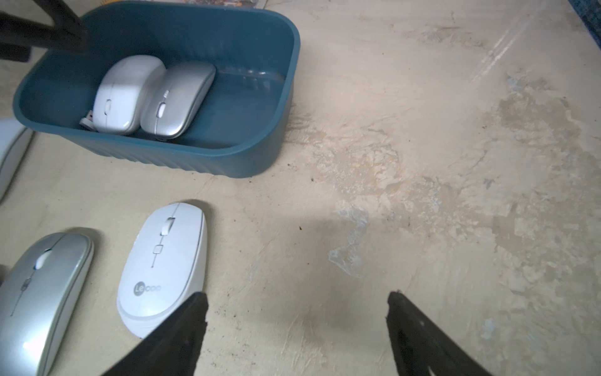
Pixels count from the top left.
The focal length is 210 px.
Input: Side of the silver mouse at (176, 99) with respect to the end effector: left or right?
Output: For alignment with the silver mouse at (176, 99), the direction of travel is left.
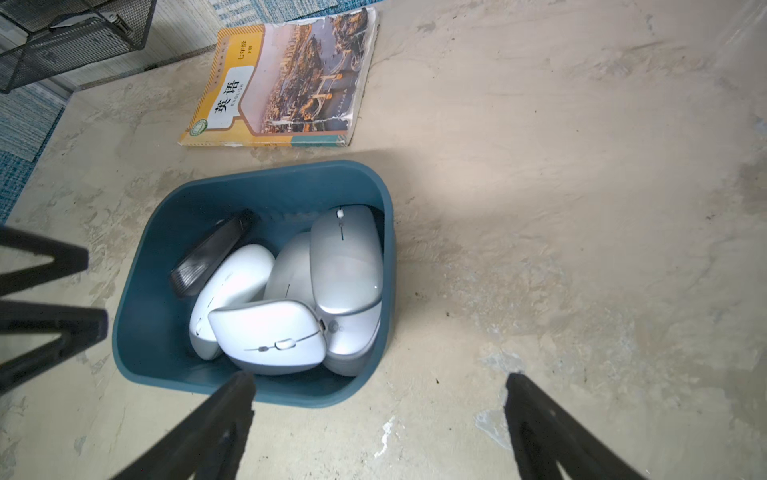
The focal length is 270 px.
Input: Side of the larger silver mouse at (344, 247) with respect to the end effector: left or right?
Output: For alignment with the larger silver mouse at (344, 247), the direction of travel is left.
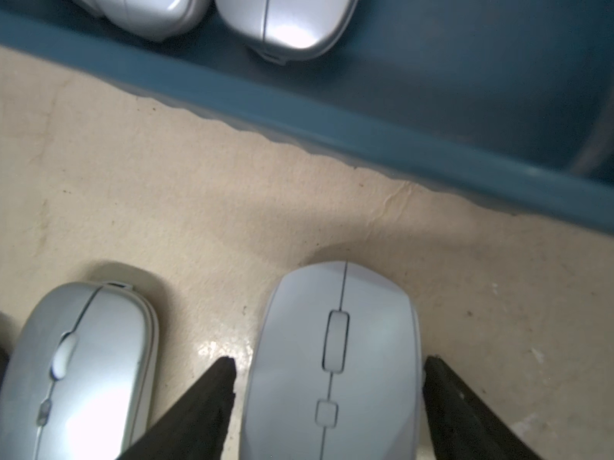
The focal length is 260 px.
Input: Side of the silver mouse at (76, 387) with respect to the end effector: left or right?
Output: For alignment with the silver mouse at (76, 387), the direction of travel is left.
